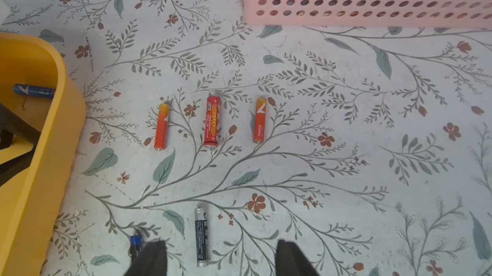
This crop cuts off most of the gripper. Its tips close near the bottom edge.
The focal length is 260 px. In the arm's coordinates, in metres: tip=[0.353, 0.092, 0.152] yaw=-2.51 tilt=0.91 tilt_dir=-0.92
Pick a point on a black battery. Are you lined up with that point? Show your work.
Black battery: pixel (202, 237)
Going straight down, the gripper lands at: (224, 249)
Error right in the picture ≈ -0.018 m
Error up in the picture ≈ 0.008 m
Picture right, in the arm's axes = (cos(yaw), sin(yaw)) = (cos(-2.51), sin(-2.51)) = (-0.807, -0.590)
Picture up, in the arm's axes = (-sin(yaw), cos(yaw)) = (0.590, -0.807)
Move = error right × picture right + error up × picture up = -0.018 × (-0.807, -0.590) + 0.008 × (0.590, -0.807) = (0.019, 0.004) m
Target = tip + move = (0.353, 0.092) + (0.019, 0.004) = (0.372, 0.096) m
Distance to move = √(0.019² + 0.004²) = 0.019 m
Lined up (within 0.02 m)? 0.019 < 0.02, so yes
